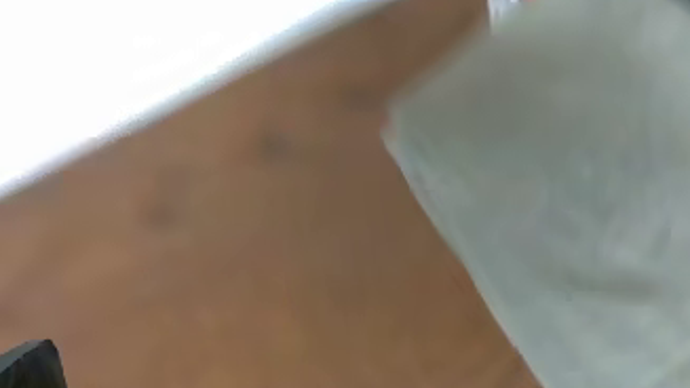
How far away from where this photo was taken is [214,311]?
48.1 centimetres

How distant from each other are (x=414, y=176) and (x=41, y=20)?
0.26m

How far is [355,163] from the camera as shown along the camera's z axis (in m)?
0.50

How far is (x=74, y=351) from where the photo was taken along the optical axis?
0.49m

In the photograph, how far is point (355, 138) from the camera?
0.51m

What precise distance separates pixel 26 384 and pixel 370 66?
1.516 ft

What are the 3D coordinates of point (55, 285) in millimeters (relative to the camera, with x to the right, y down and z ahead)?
(-207, 65, 515)

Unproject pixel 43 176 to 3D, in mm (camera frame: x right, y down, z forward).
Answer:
(-230, -15, 542)

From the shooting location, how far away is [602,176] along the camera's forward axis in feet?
1.42

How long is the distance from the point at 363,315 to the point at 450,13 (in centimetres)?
24.7

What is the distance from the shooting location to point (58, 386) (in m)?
0.10

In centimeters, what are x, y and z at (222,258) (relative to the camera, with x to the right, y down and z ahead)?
(-8.5, 4.4, 49.6)

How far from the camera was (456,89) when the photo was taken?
485 mm

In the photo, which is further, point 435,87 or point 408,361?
point 435,87

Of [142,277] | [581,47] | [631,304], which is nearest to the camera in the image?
[631,304]

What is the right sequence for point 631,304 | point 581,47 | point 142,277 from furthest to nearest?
point 142,277 → point 581,47 → point 631,304

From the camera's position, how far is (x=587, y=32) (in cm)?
46.7

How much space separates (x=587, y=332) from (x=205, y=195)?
11.18 inches

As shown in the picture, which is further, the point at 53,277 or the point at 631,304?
the point at 53,277

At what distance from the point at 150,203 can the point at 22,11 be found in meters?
0.17

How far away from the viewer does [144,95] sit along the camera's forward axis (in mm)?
510

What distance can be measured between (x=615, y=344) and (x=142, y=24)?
355 millimetres

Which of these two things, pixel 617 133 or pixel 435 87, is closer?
pixel 617 133
